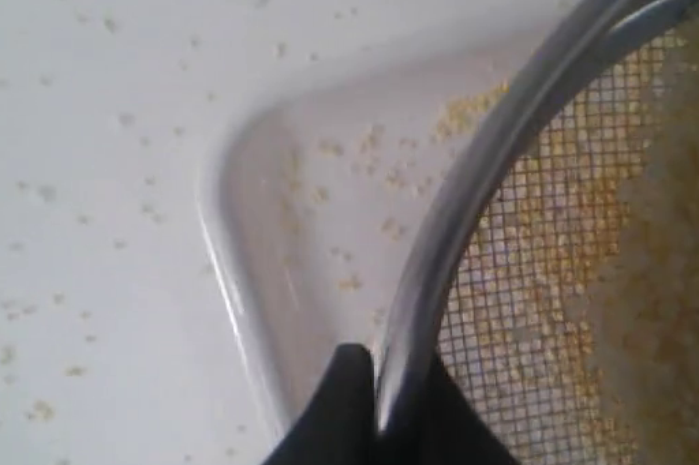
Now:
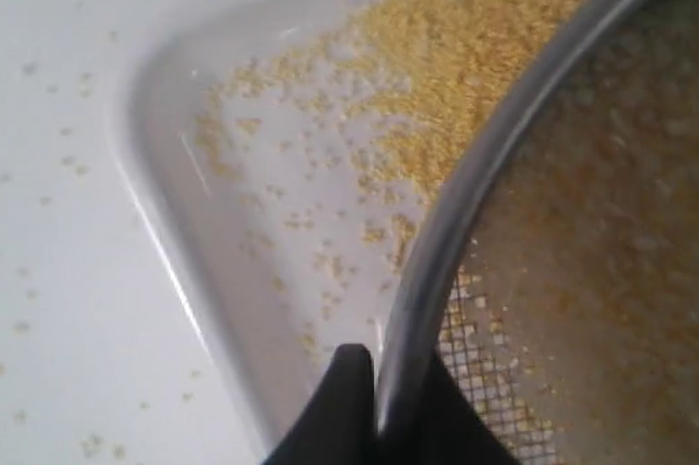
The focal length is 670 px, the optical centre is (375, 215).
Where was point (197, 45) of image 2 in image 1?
[288, 114]
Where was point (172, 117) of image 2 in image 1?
[256, 179]
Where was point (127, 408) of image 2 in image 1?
[172, 463]
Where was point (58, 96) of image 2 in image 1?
[147, 147]
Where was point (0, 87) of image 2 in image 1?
[93, 134]
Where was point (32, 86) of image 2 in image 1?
[123, 136]
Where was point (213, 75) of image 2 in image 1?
[300, 143]
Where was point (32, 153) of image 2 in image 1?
[114, 199]
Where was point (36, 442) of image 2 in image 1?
out of view
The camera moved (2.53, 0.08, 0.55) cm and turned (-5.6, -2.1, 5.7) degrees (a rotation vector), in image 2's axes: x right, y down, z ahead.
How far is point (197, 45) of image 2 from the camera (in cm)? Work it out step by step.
In image 1: (288, 114)
Lens distortion: small
Corrected for the turn = (288, 114) rotated by (5.6, 2.1, -5.7) degrees = (298, 55)
Disparity in x = 298 - 197 = 101 px
Pixels from centre = 298 - 375 = -77 px
Depth = (focal length · move right - pixels from centre · move ahead) / disparity = (670 · 2.53 - (-77) · 0.55) / 101 = (1695.1 - (-42.35)) / 101 = 1737.45 / 101 = 17.2 cm
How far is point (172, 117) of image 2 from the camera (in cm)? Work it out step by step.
In image 1: (256, 179)
Lens distortion: small
Corrected for the turn = (256, 179) rotated by (5.6, 2.1, -5.7) degrees = (274, 124)
Disparity in x = 274 - 172 = 102 px
Pixels from centre = 274 - 375 = -101 px
Depth = (focal length · move right - pixels from centre · move ahead) / disparity = (670 · 2.53 - (-101) · 0.55) / 102 = (1695.1 - (-55.55)) / 102 = 1750.65 / 102 = 17.2 cm
